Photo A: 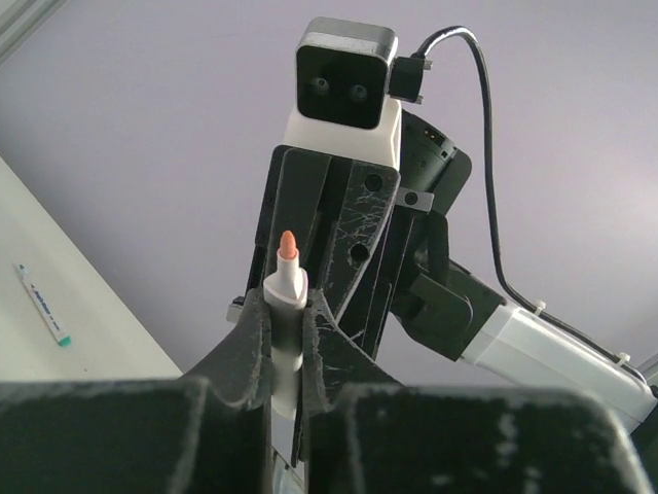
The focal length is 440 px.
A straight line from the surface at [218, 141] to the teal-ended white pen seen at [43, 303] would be 340 mm long.
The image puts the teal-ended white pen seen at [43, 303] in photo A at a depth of 475 mm.
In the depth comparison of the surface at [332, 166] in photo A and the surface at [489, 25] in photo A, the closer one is the surface at [332, 166] in photo A.
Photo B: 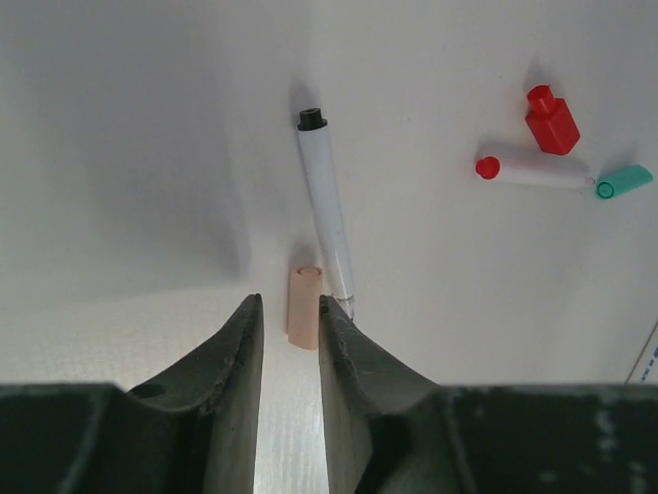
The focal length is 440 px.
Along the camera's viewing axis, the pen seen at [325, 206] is 154 mm out.
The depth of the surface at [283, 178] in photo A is 195 mm.
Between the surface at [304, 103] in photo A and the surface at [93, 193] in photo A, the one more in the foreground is the surface at [304, 103] in photo A.
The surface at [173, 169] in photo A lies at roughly 678 mm from the camera.
